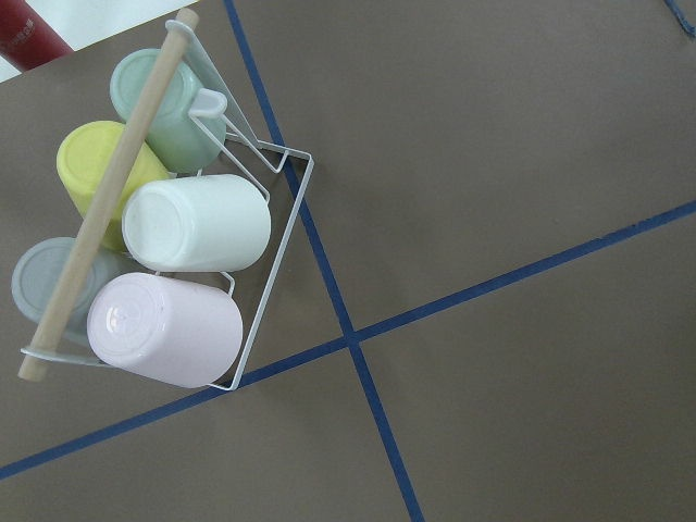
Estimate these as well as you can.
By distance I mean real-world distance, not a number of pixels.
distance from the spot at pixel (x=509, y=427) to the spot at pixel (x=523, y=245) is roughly 15.7 centimetres
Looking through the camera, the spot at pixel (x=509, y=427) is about 41.8 centimetres away.
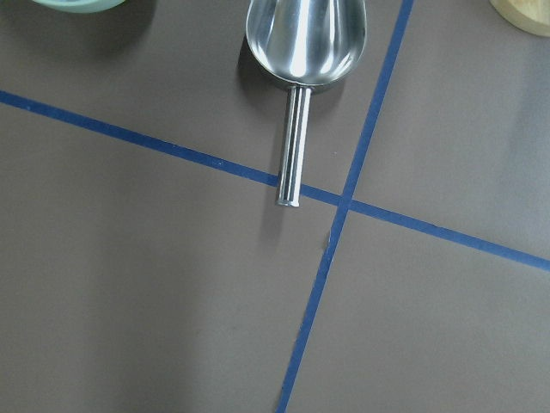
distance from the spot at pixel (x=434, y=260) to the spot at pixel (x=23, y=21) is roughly 41.9 centimetres
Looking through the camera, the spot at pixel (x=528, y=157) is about 37.5 centimetres away.
